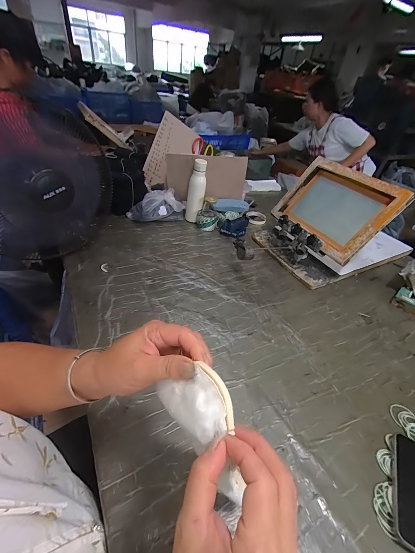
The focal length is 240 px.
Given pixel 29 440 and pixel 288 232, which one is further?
pixel 288 232

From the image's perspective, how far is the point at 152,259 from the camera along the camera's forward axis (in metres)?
0.805

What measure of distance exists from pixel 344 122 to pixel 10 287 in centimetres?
196.1

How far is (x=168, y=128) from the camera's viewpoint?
3.473 feet

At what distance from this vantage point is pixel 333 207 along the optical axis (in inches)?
34.11

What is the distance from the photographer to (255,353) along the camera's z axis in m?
0.568

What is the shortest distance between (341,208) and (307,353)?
552 mm

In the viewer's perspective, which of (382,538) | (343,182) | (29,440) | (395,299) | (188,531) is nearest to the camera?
(188,531)

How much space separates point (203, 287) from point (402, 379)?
0.522 meters

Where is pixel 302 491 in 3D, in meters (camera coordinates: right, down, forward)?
(0.147, 0.333, 0.378)

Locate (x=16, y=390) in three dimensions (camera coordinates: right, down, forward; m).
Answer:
(-0.217, 0.130, 0.276)

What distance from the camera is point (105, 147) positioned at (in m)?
1.539

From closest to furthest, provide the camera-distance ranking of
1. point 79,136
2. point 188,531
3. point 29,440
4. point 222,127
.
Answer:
point 188,531 < point 29,440 < point 79,136 < point 222,127

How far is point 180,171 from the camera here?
100.2 cm

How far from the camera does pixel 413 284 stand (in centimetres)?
73.9

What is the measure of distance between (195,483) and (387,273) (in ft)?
3.196

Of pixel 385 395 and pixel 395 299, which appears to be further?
pixel 395 299

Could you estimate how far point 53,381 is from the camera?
0.891 ft

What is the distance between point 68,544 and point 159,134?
1192mm

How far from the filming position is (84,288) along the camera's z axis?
0.666m

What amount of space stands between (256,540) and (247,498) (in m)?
0.018

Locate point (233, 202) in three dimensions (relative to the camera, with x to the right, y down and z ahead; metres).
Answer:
(0.108, -0.309, 1.015)

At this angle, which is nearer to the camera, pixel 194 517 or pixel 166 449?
pixel 194 517
